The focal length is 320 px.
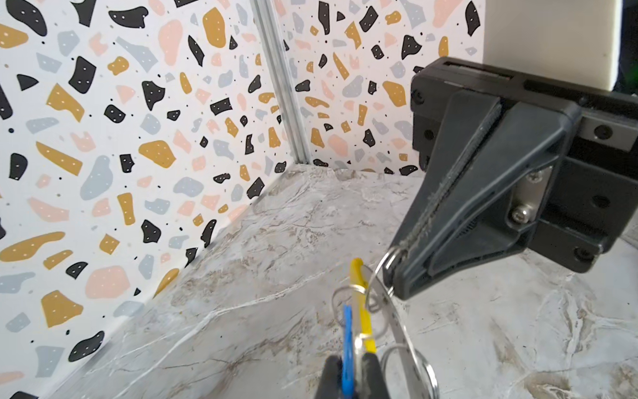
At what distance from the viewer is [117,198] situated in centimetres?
53.7

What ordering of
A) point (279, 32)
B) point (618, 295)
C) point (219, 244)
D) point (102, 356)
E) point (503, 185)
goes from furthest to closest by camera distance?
point (279, 32) > point (219, 244) > point (102, 356) > point (618, 295) > point (503, 185)

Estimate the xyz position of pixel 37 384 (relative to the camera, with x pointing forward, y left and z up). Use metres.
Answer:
(0.480, 0.383, -0.235)

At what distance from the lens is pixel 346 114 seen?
769 mm

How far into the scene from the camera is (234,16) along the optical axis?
2.202ft

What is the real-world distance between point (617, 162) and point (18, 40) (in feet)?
1.937

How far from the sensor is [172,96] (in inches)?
23.18

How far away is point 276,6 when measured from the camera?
0.710m

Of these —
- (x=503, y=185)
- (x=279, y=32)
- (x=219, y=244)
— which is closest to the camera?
(x=503, y=185)

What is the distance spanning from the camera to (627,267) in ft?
1.321

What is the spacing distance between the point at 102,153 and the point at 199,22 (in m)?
0.281

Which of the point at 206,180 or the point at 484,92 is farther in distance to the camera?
the point at 206,180

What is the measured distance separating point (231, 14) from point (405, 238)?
0.694 m

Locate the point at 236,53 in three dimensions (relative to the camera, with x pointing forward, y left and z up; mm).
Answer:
(690, 171, 287)

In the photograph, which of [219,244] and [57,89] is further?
[219,244]

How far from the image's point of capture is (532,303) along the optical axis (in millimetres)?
397

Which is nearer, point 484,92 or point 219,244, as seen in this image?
point 484,92

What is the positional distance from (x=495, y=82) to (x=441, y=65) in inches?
1.16

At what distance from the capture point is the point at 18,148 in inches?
17.13

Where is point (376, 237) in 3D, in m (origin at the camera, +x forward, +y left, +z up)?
(0.562, -0.102, -0.062)

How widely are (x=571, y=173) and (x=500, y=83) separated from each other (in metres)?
0.045

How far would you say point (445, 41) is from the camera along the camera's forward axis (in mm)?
572

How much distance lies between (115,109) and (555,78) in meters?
0.571
